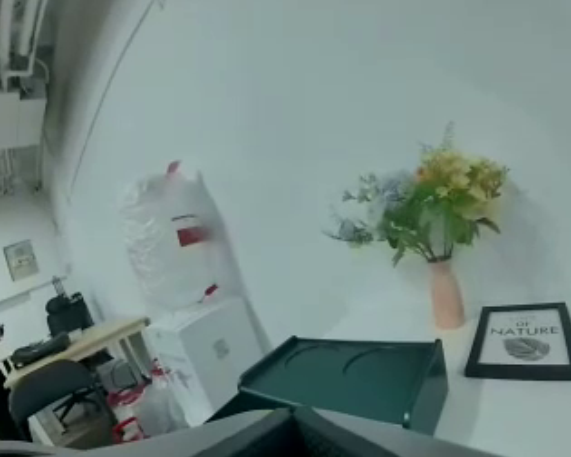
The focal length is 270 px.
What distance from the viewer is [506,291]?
1.445 feet

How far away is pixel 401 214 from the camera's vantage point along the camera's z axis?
39.3 cm

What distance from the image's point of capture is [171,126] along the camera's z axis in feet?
3.406

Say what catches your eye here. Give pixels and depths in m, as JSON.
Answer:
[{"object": "box", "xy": [352, 369], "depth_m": 0.303}]

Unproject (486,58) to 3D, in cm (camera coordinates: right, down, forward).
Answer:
(35.3, -31.8, 39.9)

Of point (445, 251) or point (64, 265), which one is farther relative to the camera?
point (64, 265)

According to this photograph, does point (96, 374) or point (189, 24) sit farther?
point (96, 374)

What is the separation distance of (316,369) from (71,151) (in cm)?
287.7

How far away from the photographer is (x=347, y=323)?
0.600m

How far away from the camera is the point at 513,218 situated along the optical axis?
1.380 feet

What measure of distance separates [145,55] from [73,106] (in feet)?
4.838

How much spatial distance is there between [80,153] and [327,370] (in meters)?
2.556

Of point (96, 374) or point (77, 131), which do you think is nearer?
point (77, 131)

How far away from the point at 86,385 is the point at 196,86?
138.8 centimetres

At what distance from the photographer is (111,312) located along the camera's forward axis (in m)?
2.488

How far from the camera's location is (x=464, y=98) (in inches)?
17.33

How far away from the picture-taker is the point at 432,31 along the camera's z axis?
446 mm

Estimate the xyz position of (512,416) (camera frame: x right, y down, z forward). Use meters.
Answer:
(0.247, 0.192, 0.199)
